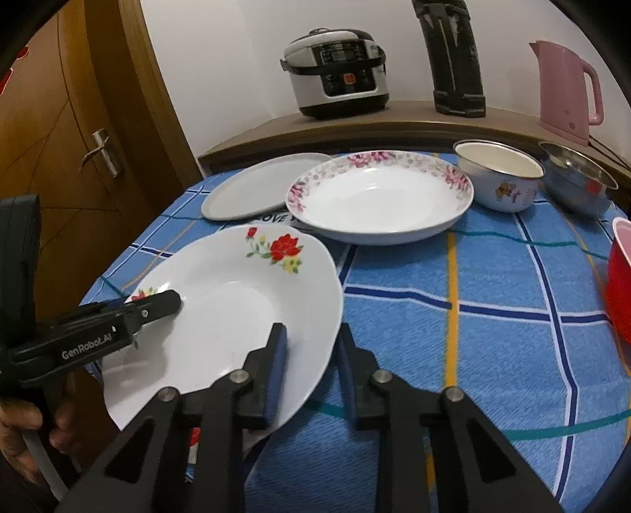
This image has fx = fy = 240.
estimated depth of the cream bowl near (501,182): 14.7 cm
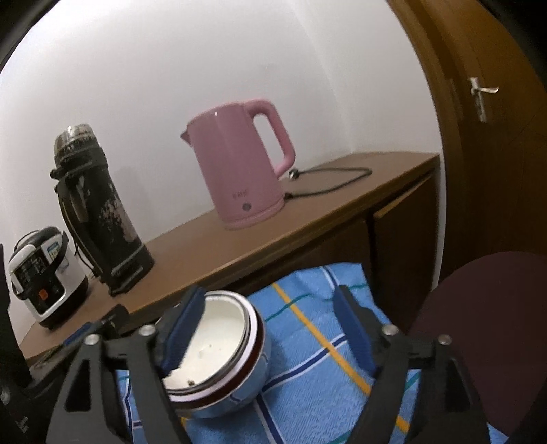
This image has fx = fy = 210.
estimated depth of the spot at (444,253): 51.8 cm
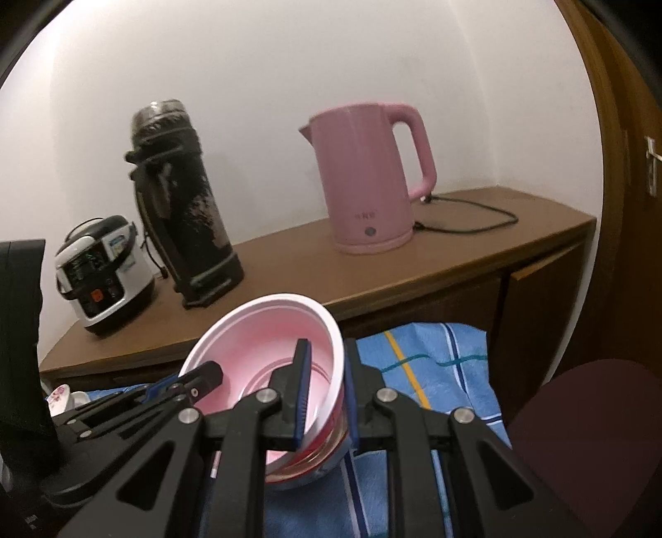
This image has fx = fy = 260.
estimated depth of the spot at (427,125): 55.4 cm
